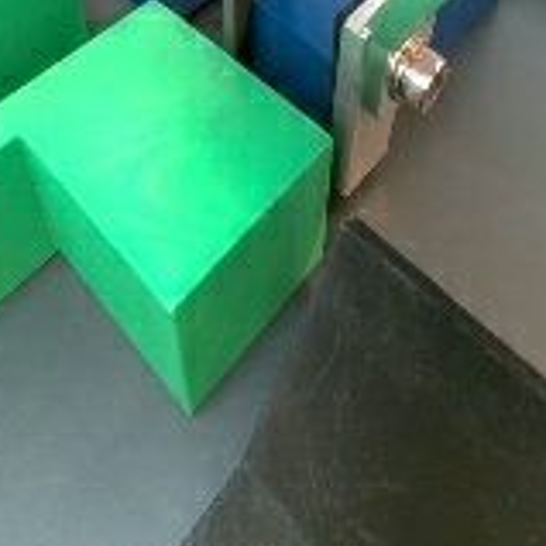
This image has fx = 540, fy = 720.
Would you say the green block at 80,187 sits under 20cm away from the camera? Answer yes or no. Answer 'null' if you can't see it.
yes
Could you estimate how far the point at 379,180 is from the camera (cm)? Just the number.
14.7
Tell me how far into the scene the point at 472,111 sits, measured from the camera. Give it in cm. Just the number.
16.1
